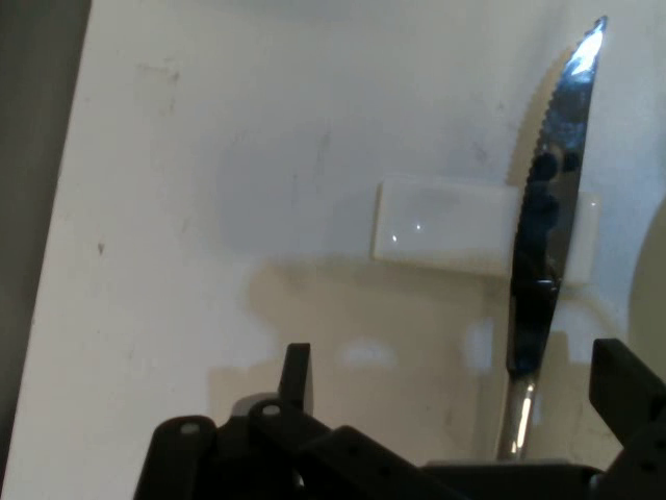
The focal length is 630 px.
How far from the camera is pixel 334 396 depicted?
24.8cm

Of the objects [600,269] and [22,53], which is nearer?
[600,269]

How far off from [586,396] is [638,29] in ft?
0.428

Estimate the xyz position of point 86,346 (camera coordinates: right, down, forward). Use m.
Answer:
(-0.106, 0.042, 0.273)

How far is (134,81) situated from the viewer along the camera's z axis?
0.876ft

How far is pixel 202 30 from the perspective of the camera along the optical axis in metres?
0.260

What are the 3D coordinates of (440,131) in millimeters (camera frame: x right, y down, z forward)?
(40, -44, 238)

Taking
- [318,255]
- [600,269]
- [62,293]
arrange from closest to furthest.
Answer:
[600,269] → [318,255] → [62,293]

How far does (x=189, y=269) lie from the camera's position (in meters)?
0.262

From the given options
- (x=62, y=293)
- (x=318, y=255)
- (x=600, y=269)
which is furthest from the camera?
(x=62, y=293)

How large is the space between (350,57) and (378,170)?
1.79 inches

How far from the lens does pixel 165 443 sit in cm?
11.7

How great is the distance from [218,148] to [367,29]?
7.6cm

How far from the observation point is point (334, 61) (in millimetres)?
247

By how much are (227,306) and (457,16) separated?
144 millimetres

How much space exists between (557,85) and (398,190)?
0.208 feet

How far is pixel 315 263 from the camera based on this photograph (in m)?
0.250

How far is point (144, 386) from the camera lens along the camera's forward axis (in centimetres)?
26.7

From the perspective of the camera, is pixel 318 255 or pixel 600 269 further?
pixel 318 255

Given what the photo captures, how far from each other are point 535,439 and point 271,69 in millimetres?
174

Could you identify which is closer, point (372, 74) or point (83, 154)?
point (372, 74)

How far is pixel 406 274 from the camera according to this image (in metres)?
0.241

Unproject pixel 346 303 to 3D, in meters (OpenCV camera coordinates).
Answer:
(0.005, 0.021, 0.247)
